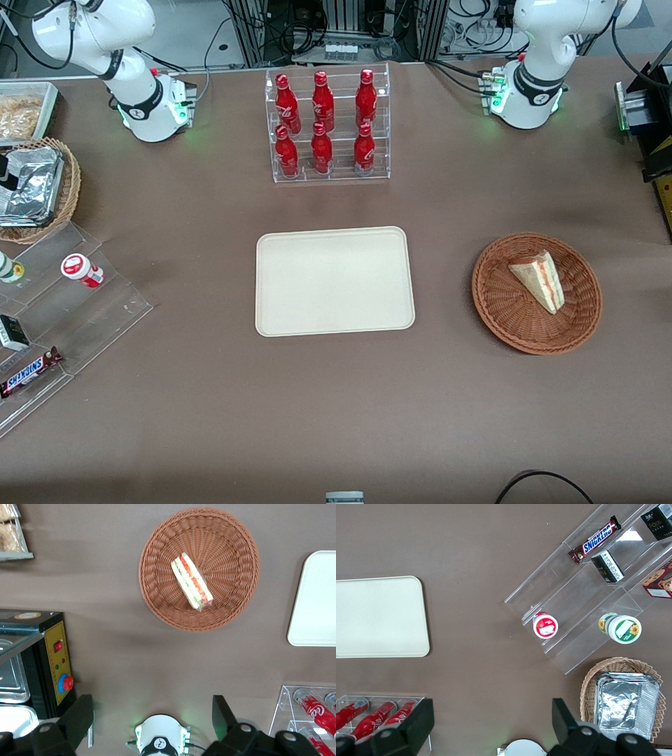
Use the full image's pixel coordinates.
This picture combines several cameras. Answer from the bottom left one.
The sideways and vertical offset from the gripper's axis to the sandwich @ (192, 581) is 2.6 inches to the right and 4.6 inches up.
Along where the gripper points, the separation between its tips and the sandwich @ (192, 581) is 12.9 inches.
